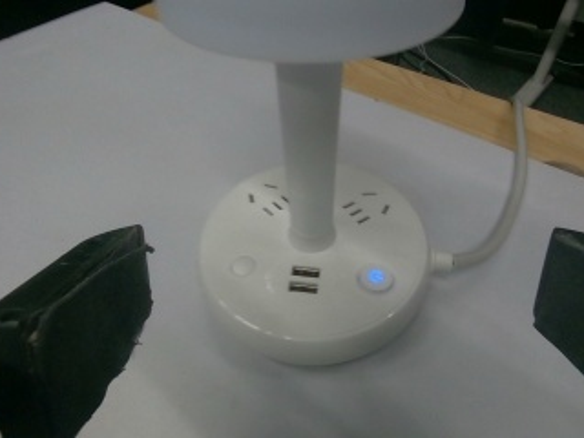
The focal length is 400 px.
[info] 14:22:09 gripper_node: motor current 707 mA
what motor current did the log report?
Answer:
707 mA
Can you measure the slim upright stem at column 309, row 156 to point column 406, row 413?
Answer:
11.8 centimeters
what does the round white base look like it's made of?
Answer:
it looks like smooth, glossy plastic.
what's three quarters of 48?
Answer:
36
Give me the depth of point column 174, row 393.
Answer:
18.1 centimeters
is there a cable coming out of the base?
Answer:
yes, a pale cable comes out of its side.
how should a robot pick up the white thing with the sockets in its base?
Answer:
grip it gently around the upright stem and make sure the cable doesn't snag or pull.
